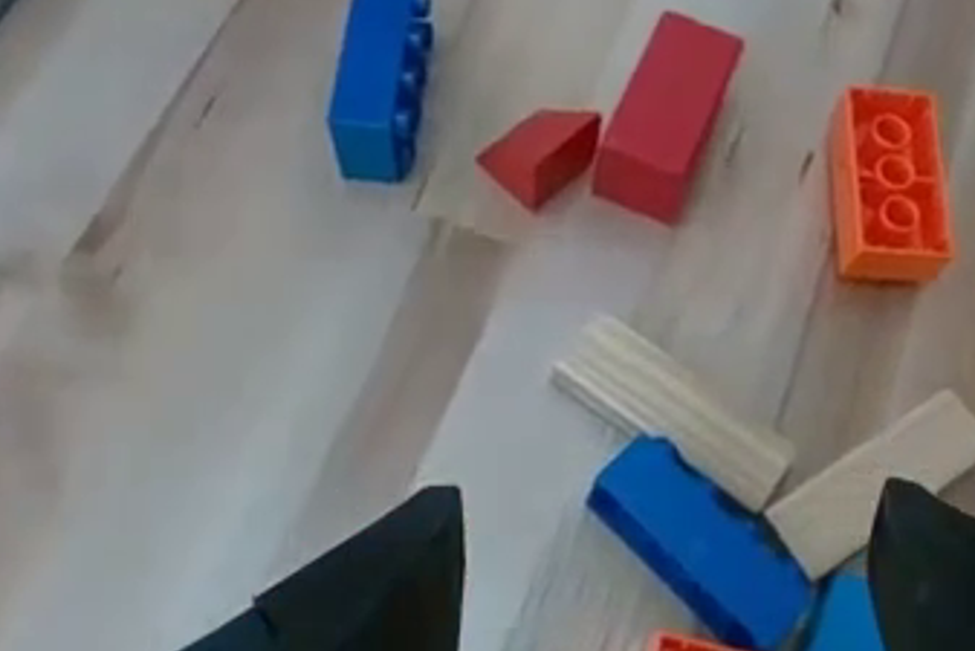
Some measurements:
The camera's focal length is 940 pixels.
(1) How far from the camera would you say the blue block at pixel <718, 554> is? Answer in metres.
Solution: 0.252 metres
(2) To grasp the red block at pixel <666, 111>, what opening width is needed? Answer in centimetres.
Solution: 3.1 centimetres
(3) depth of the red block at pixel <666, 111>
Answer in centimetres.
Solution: 30.4 centimetres
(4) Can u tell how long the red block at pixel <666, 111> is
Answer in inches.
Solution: 2.6 inches
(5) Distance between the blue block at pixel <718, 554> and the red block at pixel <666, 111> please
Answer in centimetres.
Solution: 14.3 centimetres
